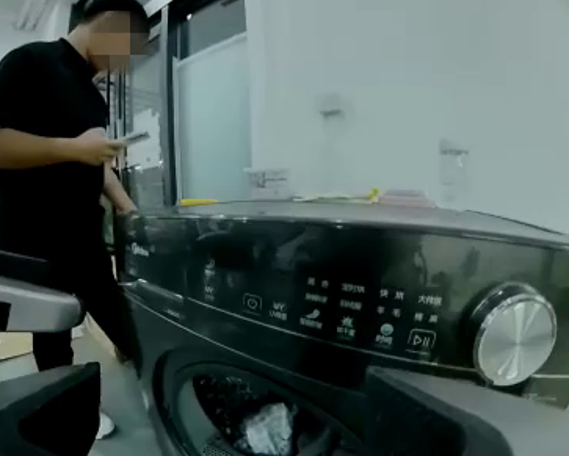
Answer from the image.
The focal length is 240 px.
Range to pixel (155, 323) (m)? Answer in JSON.
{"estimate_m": 0.281}

I want the one farther from the camera, pixel (223, 191) or pixel (323, 412). Answer in JSON.
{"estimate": "pixel (223, 191)"}

Pixel (135, 162) from pixel (323, 412), distance (m)? Answer in JSON.
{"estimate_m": 2.387}

